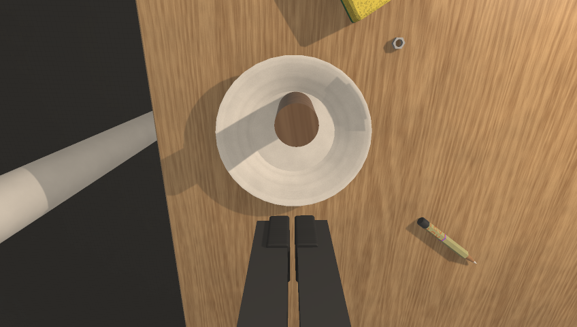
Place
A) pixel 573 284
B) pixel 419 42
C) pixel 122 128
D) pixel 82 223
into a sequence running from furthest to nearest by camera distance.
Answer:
pixel 82 223 > pixel 122 128 > pixel 573 284 > pixel 419 42

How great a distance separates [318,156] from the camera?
303 mm

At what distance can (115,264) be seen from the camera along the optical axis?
1339 millimetres

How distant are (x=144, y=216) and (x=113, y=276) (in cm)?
40.3

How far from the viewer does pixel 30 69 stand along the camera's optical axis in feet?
3.342

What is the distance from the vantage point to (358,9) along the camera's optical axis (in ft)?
0.753

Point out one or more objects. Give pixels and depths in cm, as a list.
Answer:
- nut [401, 43]: 26.3 cm
- plate [279, 161]: 30.6 cm
- pencil [444, 239]: 33.3 cm
- cylinder [296, 120]: 22.1 cm

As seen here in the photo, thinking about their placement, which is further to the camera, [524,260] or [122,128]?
[122,128]

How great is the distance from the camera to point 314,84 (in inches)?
10.66

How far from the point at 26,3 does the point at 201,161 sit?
44.45 inches

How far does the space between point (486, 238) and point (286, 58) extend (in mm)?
318

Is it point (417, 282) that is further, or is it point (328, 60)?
point (417, 282)

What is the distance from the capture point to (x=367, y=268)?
0.363m

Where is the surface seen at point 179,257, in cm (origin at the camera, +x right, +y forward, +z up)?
(-13.9, 36.0, -12.0)

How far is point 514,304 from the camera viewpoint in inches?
15.03

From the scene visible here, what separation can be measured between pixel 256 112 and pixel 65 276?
1.617 m

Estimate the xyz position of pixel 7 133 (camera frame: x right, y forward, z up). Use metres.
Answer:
(-1.099, 1.107, 0.118)

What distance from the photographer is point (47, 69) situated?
3.337 ft
